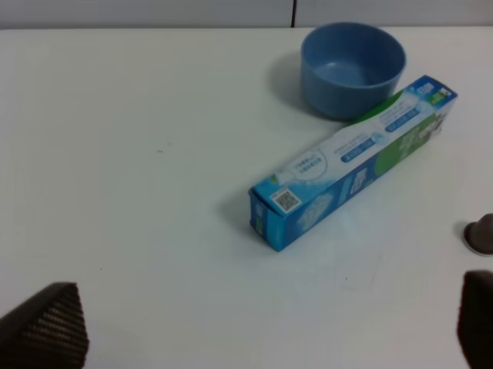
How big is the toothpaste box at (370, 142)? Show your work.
Real size: about 23.9 cm
Edges: (254, 227), (447, 87)
Size in the image = sqrt((447 - 254)^2 + (227 - 87)^2) = 238 px
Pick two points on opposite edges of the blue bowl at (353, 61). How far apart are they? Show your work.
Real size: about 10.6 cm
Edges: (301, 71), (402, 71)
Size in the image = 402 - 301 = 101 px
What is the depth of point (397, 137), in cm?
43.2
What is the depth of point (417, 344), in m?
0.37
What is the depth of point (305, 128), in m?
0.52
